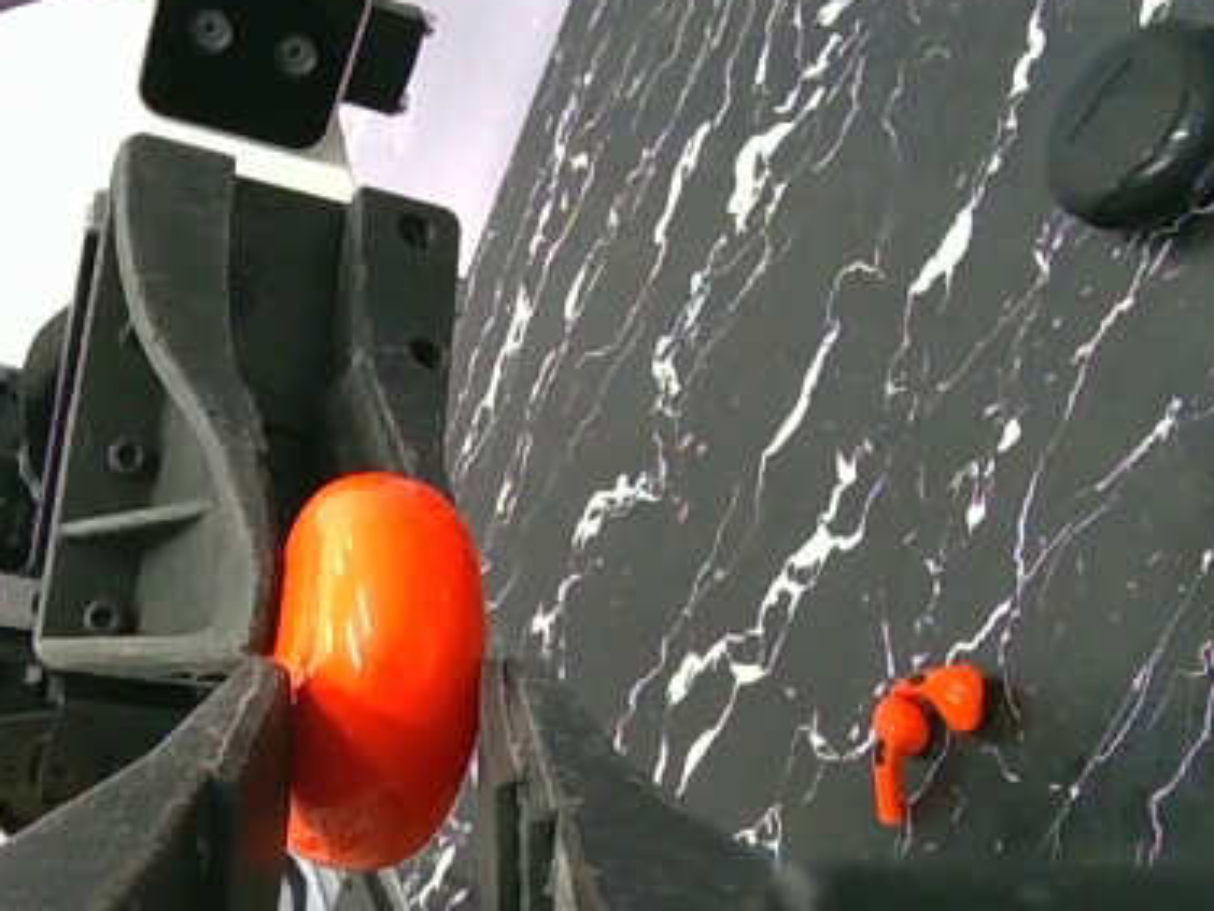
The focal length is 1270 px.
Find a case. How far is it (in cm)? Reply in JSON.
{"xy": [382, 663], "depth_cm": 14.3}
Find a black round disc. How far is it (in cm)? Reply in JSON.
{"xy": [1151, 121], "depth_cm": 29.0}
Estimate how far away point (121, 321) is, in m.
0.23
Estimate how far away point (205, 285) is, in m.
0.22
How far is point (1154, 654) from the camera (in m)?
0.28
